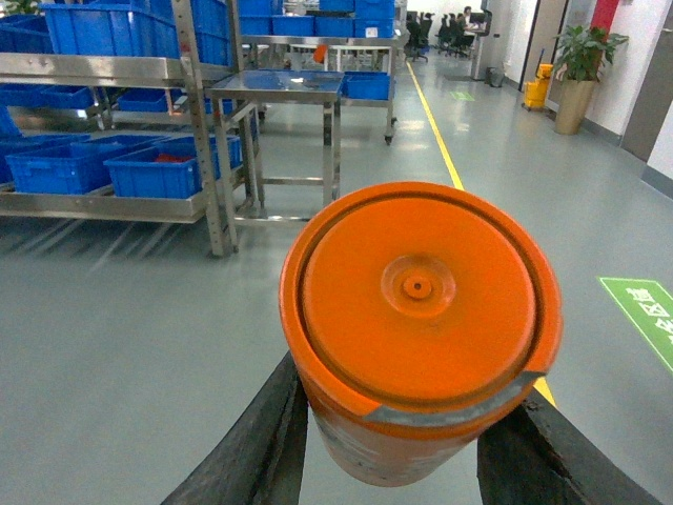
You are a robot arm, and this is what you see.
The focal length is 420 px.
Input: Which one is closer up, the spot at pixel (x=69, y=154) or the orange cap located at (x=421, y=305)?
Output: the orange cap located at (x=421, y=305)
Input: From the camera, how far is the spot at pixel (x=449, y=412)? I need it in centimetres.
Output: approximately 6.4 centimetres
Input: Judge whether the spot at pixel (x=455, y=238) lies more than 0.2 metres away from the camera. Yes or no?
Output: no
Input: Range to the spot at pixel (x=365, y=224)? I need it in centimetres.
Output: approximately 7.1 centimetres
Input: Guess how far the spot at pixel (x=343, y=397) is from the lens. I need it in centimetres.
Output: approximately 6.2 centimetres
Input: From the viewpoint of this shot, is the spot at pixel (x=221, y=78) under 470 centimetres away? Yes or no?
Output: yes
